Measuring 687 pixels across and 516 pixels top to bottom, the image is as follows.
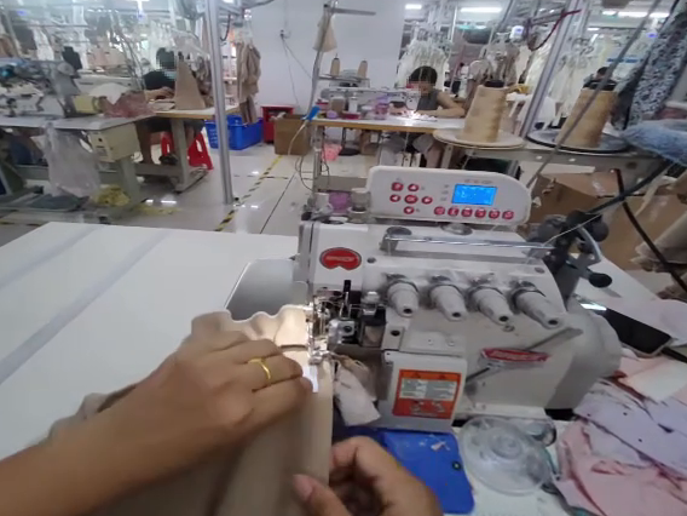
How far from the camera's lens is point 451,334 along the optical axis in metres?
0.35

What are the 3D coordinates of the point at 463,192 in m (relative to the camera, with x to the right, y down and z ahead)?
(0.114, -0.084, 0.356)

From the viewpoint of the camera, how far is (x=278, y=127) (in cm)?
405.1

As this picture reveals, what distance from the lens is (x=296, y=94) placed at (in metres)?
3.79

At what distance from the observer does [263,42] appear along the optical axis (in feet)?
11.82

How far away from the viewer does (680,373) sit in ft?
1.54

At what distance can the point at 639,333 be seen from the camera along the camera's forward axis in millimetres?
946

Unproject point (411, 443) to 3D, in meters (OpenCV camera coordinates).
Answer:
(0.059, 0.210, 0.387)

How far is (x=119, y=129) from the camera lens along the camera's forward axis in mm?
1896

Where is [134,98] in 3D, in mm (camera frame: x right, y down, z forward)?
(-1161, -1164, 1867)

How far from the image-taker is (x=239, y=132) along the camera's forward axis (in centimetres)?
411.8

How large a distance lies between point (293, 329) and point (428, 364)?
0.12 m

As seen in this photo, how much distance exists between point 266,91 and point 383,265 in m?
4.70

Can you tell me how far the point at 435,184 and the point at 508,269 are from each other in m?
0.12

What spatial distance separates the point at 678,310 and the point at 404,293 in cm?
52.8

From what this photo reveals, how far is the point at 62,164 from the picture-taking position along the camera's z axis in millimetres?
1854
